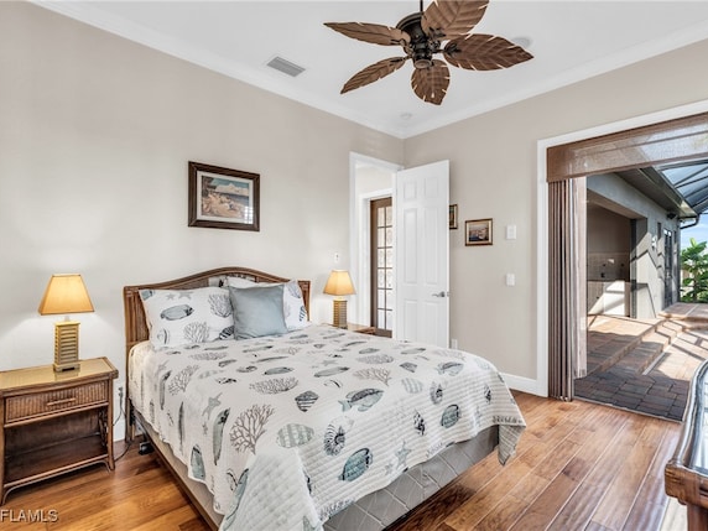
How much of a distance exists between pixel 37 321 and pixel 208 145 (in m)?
1.73

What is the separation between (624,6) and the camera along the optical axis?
2.44 meters

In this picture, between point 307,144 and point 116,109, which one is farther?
point 307,144

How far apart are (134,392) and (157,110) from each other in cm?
207

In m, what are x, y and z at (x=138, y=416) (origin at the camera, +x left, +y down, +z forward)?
(1.44, 1.01, 2.55)

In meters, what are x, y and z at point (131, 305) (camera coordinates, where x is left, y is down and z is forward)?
(1.58, 0.28, 2.72)

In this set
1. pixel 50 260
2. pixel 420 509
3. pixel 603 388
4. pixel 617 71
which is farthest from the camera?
pixel 603 388

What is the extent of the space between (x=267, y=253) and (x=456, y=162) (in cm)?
230

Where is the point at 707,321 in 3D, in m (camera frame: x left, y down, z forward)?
(-3.86, 0.61, 3.93)

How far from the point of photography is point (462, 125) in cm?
410

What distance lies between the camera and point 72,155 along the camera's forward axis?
2549 mm

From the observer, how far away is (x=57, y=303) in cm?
221

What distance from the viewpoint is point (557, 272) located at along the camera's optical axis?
3.33 m

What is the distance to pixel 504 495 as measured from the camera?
6.50ft

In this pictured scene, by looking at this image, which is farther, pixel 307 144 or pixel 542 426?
pixel 307 144

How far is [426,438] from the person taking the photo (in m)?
1.69

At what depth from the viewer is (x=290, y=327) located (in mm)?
2968

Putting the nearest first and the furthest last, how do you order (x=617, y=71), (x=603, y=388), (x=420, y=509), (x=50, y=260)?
(x=420, y=509)
(x=50, y=260)
(x=617, y=71)
(x=603, y=388)

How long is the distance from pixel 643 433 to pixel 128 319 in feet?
12.5

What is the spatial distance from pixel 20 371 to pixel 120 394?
0.60 m

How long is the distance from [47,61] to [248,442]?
9.05 feet

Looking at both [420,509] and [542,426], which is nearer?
[420,509]

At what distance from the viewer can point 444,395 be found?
1812 millimetres
